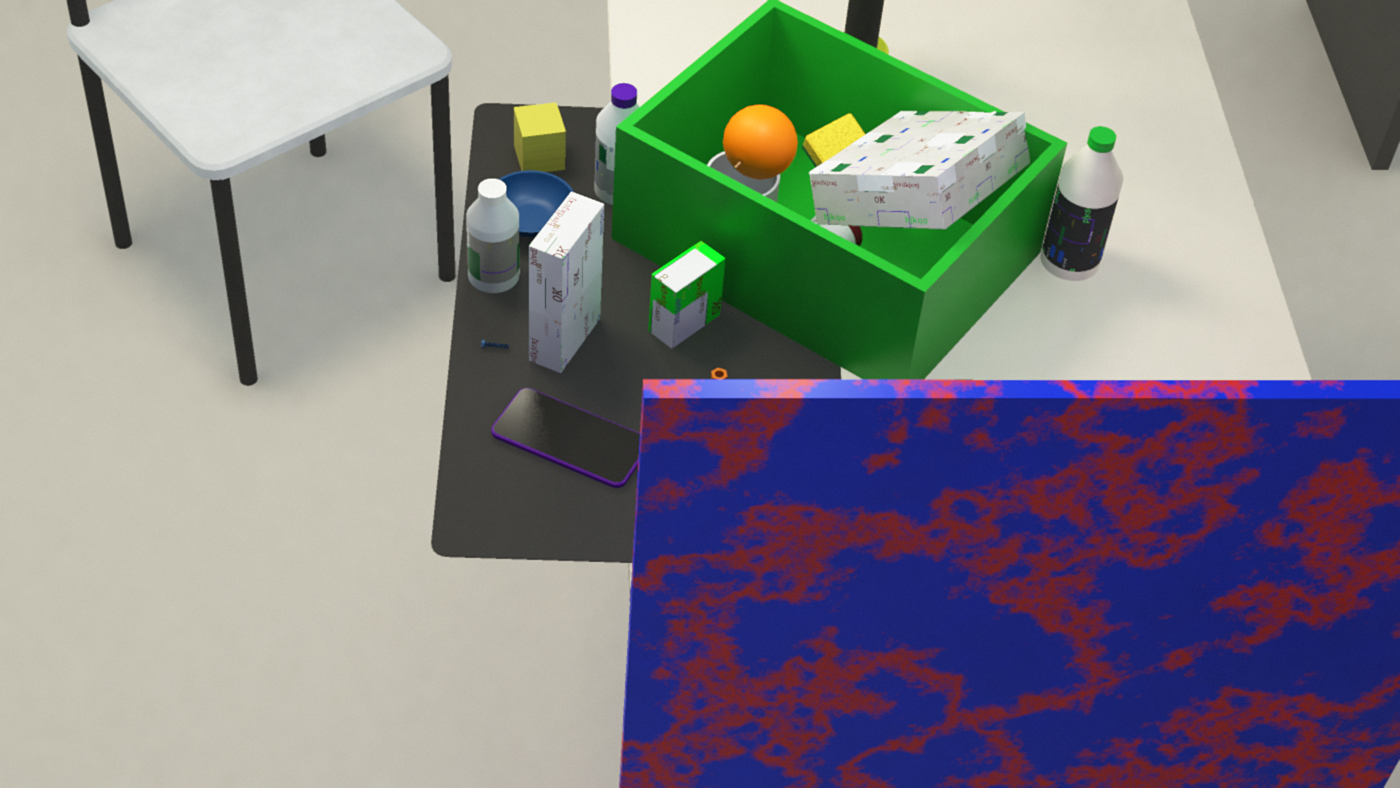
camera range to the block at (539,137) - 2.49 m
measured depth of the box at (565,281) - 2.22 m
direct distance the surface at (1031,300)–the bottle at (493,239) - 0.62 m
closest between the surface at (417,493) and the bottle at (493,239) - the bottle at (493,239)
